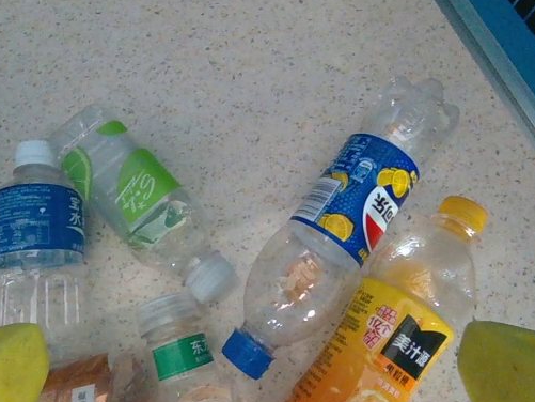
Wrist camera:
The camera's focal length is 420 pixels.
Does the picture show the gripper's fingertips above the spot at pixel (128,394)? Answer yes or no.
yes

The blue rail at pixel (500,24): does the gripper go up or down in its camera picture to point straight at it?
up

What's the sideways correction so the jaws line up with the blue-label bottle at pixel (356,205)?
right: 2.7 in

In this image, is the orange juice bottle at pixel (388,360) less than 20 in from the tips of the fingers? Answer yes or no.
yes

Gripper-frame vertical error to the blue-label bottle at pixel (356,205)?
down: 2.1 in

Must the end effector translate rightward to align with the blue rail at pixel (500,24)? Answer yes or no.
yes

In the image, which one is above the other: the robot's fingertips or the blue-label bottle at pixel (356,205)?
the blue-label bottle at pixel (356,205)

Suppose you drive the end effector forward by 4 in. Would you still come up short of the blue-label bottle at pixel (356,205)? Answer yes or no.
yes

